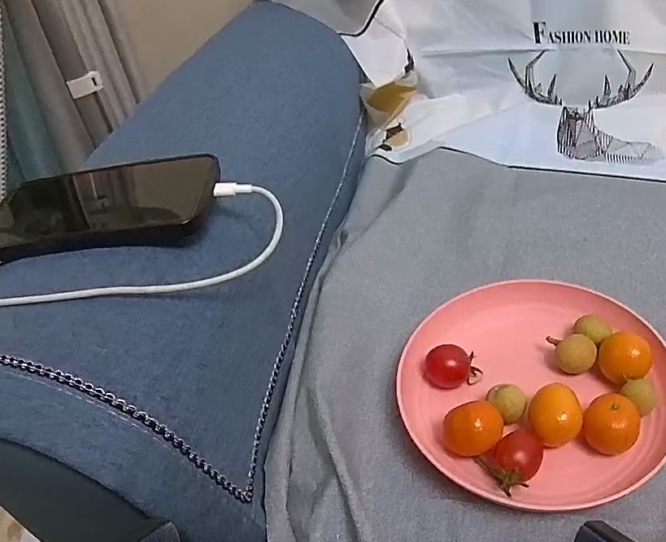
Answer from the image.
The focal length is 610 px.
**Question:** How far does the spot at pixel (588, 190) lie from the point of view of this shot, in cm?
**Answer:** 57.2 cm.

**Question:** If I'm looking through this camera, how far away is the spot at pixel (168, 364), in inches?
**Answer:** 11.8 in.

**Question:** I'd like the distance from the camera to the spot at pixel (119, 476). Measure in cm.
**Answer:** 25.3 cm.

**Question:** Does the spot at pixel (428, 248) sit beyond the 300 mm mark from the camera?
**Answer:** Yes.

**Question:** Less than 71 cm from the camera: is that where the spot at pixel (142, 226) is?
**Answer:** Yes.

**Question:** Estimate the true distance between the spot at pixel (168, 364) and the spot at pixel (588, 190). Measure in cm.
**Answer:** 45.5 cm.

